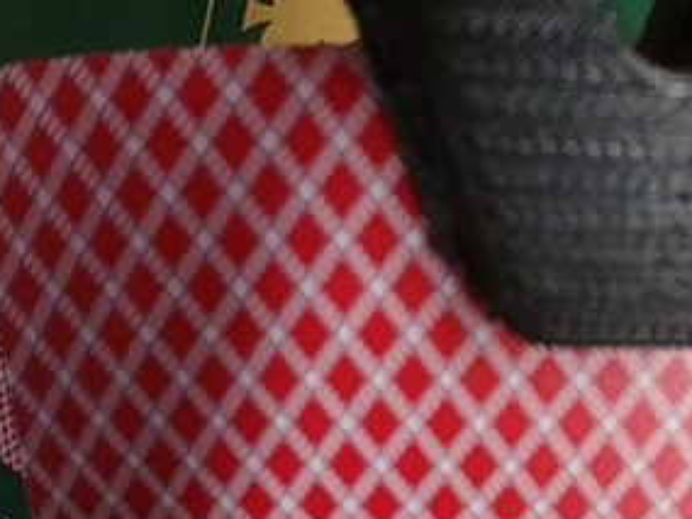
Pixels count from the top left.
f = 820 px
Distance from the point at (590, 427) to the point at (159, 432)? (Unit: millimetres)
It comes to 27 millimetres.
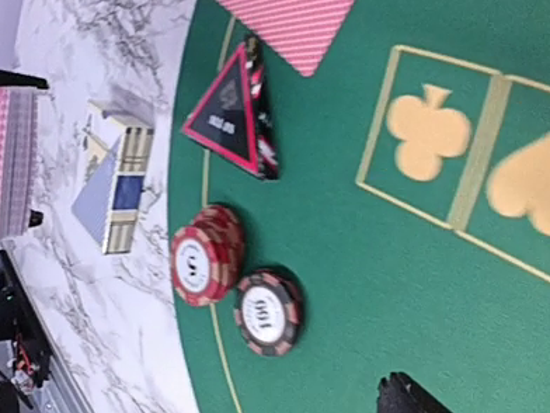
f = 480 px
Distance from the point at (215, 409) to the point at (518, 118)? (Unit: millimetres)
It comes to 213 millimetres.
